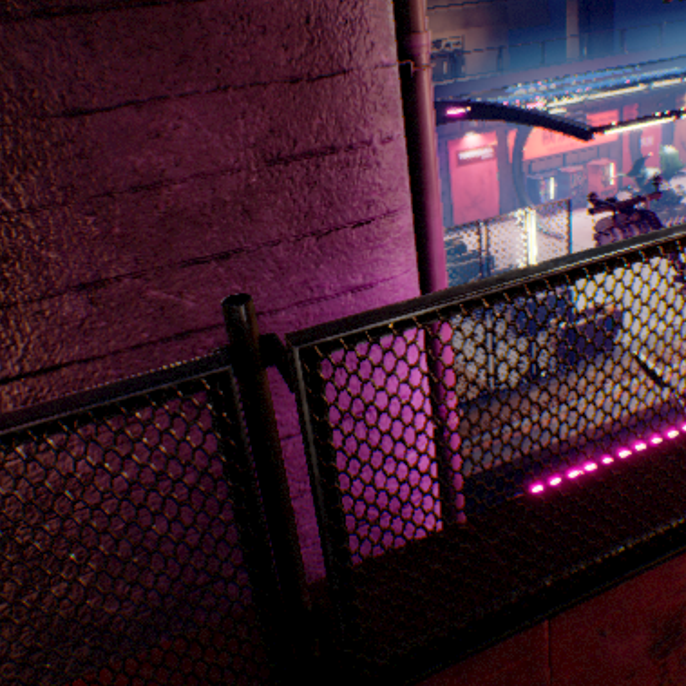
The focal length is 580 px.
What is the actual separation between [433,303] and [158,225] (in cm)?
180

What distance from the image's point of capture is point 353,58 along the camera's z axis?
9.07 ft

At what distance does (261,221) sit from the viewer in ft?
9.60

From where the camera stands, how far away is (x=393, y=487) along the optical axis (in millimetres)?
3961

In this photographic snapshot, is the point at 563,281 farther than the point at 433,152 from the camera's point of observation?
No

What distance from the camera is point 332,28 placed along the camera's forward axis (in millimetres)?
2657

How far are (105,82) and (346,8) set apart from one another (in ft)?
3.99

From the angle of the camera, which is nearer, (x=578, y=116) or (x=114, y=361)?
(x=114, y=361)

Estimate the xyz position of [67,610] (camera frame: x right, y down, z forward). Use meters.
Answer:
(-1.52, 1.43, 3.42)

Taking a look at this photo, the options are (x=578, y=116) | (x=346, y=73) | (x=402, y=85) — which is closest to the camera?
(x=346, y=73)

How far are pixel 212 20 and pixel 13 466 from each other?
2.39 meters

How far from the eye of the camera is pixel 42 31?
2.24m

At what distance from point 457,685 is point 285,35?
2.70 meters

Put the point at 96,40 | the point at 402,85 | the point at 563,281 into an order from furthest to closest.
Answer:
the point at 402,85
the point at 96,40
the point at 563,281

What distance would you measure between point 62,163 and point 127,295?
0.70 meters

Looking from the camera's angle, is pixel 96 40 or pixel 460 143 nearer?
pixel 96 40

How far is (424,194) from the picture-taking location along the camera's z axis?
12.1 feet

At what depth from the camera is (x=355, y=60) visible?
277 cm

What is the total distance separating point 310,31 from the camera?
8.61 feet

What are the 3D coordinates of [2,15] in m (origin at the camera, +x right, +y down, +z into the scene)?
(-1.42, -1.36, 2.17)

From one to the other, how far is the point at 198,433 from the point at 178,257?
3.31ft

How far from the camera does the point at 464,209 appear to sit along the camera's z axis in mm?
28016

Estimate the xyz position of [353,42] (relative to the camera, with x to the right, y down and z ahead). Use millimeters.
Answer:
(55, -1530, 2732)
